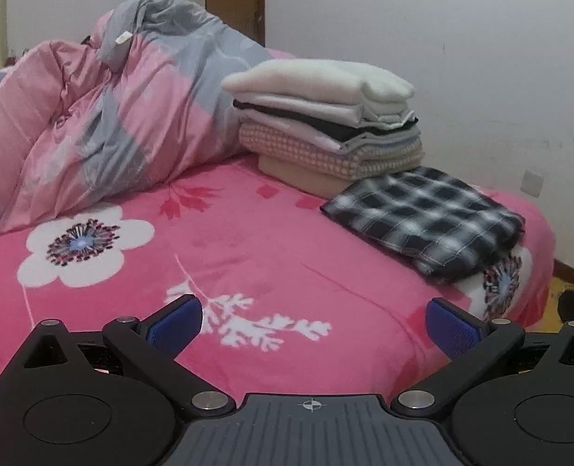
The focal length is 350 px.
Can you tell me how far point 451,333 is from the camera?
114 mm

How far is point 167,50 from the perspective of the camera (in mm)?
688

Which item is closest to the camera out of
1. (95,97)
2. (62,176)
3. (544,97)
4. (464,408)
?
(464,408)

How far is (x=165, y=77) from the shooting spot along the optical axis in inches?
25.79

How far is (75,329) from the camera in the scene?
341 millimetres

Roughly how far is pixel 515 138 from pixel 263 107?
3.395ft

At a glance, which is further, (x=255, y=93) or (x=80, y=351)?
(x=255, y=93)

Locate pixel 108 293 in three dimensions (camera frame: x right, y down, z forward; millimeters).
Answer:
(-227, 79, 393)

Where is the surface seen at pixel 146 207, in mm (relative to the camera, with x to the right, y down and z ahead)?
(-256, -43, 597)

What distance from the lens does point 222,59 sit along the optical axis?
76.0 centimetres

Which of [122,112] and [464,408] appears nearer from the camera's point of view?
[464,408]

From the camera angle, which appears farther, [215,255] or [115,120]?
[115,120]

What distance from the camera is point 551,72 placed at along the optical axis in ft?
2.804

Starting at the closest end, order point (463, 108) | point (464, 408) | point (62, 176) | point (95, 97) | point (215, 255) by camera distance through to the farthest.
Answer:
point (464, 408) < point (215, 255) < point (62, 176) < point (95, 97) < point (463, 108)

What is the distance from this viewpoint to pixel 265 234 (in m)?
0.505

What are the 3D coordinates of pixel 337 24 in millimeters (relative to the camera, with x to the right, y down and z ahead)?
(252, -1099, 1583)

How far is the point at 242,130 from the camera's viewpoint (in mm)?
696

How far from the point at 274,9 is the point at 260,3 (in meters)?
0.146

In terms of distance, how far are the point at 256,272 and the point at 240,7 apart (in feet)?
7.943

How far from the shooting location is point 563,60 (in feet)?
2.609

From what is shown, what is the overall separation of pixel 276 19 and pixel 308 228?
1990mm

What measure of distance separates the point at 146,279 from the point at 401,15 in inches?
59.18

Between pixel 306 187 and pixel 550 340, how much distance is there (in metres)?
0.568
